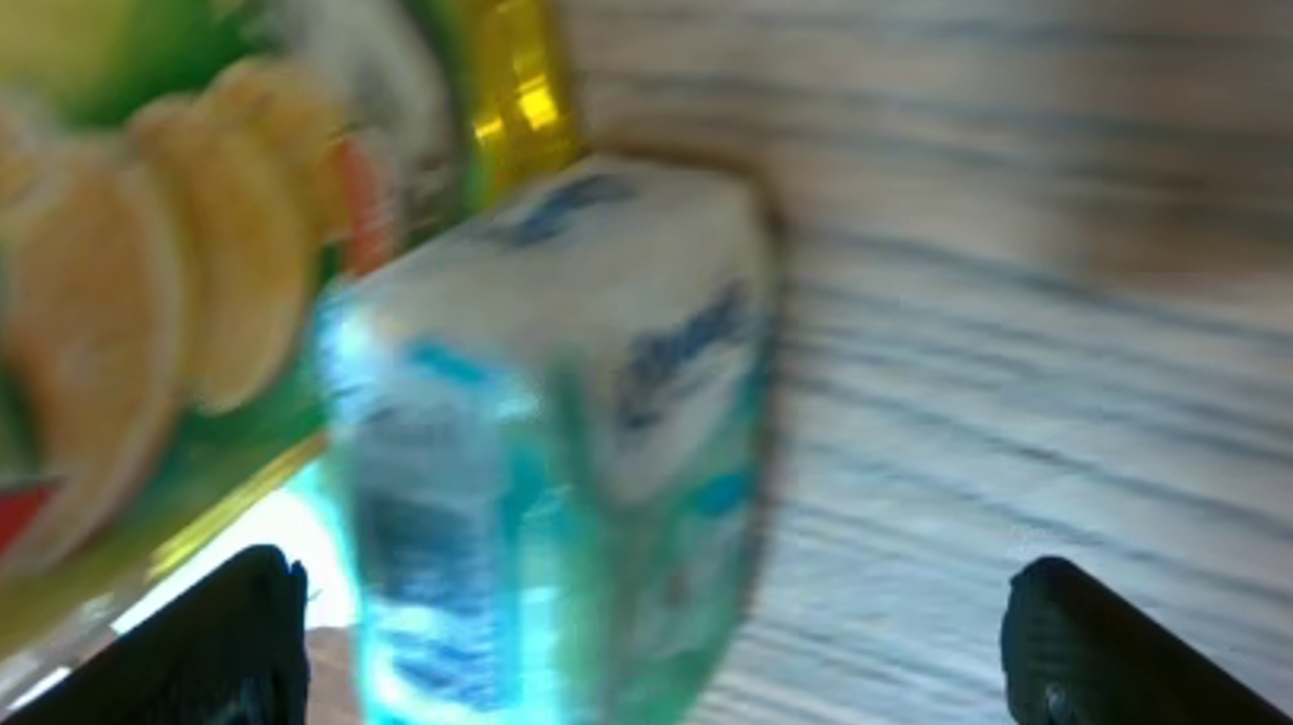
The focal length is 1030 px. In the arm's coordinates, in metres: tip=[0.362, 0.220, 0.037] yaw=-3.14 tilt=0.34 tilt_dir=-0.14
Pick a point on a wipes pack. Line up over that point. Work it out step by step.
Wipes pack: pixel (546, 356)
Going straight down, the gripper lands at: (800, 376)
Gap right in the image ≈ -0.011 m
Gap up in the image ≈ 0.026 m
Image right, in the arm's axes = (cos(yaw), sin(yaw)) = (cos(-3.14), sin(-3.14)) = (-1.000, -0.002)
Image up, in the arm's axes = (-sin(yaw), cos(yaw)) = (0.002, -1.000)
Move = gap right · image right + gap up · image up = -0.011 · (-1.000, -0.002) + 0.026 · (0.002, -1.000) = (0.011, -0.026) m
Target = tip + move = (0.362, 0.220) + (0.011, -0.026) = (0.373, 0.194) m
Length of the move = √(0.011² + (-0.026)²) = 0.028 m
Lined up before the move (within 0.02 m)? 0.028 ≥ 0.02, so no
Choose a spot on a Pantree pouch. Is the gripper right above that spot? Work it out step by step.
Pantree pouch: pixel (115, 77)
Going straight down, the gripper lands at: (800, 376)
Gap right in the image ≈ -0.040 m
Gap up in the image ≈ 0.050 m
Image right, in the arm's axes = (cos(yaw), sin(yaw)) = (cos(-3.14), sin(-3.14)) = (-1.000, -0.002)
Image up, in the arm's axes = (-sin(yaw), cos(yaw)) = (0.002, -1.000)
Move = gap right · image right + gap up · image up = -0.040 · (-1.000, -0.002) + 0.050 · (0.002, -1.000) = (0.040, -0.050) m
Target = tip + move = (0.362, 0.220) + (0.040, -0.050) = (0.402, 0.170) m
Length of the move = √(0.040² + (-0.050)²) = 0.064 m
Lined up (within 0.02 m)? 0.064 ≥ 0.02, so no
